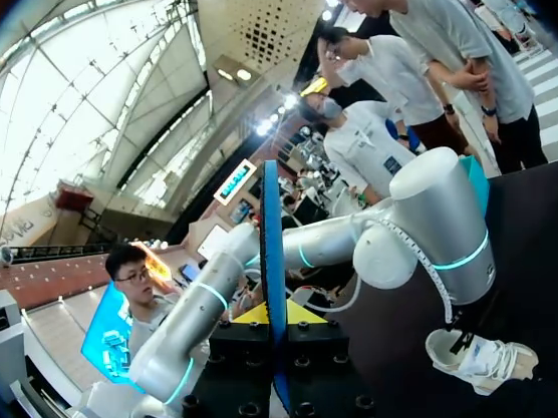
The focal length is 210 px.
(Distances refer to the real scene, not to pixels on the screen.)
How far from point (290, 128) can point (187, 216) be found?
491.8 cm

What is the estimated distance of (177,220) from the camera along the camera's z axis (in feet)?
24.280

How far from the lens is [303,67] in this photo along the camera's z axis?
5.934m

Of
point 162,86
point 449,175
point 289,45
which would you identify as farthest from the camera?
point 289,45

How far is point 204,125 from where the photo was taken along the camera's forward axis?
6721 millimetres

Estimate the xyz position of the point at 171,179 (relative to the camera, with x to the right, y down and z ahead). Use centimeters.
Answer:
(-367.7, -104.3, 652.8)

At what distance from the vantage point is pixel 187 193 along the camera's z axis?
23.109ft

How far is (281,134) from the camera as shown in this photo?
23.605 ft

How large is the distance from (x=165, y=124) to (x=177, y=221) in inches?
143.55

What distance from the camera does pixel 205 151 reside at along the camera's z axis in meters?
6.760

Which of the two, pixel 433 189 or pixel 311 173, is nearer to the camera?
pixel 433 189

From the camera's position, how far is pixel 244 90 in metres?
6.260

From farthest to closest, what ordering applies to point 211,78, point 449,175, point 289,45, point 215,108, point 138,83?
point 215,108, point 211,78, point 289,45, point 138,83, point 449,175

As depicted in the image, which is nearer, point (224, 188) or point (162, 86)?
point (162, 86)

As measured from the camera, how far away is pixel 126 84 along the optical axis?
323.1 centimetres

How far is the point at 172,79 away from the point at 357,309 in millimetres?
6218

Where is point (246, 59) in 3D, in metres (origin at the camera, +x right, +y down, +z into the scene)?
(-1.086, -5.048, 5.750)

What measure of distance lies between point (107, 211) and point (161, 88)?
364.0cm

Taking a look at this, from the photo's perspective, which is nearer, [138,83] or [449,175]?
[449,175]

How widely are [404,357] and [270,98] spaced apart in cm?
763.0

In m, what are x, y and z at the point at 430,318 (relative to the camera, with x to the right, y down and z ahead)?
(0.413, 0.289, 0.408)

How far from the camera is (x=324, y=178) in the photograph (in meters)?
5.290

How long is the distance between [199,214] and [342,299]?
7349 mm
